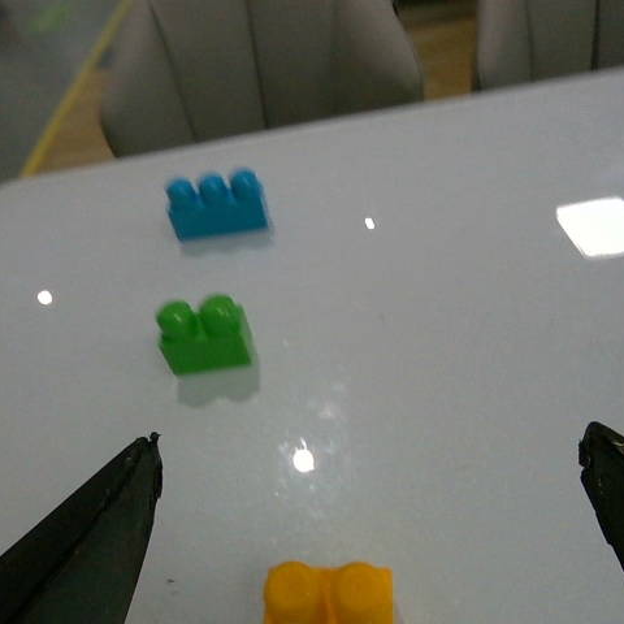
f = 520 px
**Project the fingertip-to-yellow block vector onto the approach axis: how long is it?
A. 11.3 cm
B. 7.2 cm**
B

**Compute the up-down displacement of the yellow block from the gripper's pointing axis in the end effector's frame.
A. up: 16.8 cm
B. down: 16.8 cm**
B

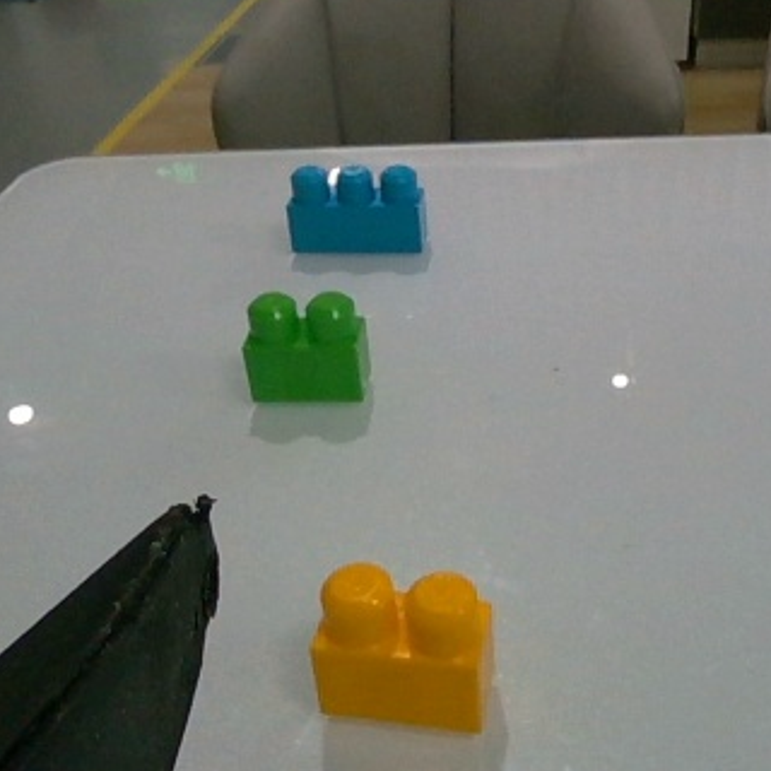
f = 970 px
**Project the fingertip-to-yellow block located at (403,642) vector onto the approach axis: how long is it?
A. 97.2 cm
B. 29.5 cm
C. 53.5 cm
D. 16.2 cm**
D

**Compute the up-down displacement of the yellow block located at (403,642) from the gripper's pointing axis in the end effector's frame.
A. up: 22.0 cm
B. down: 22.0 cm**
B

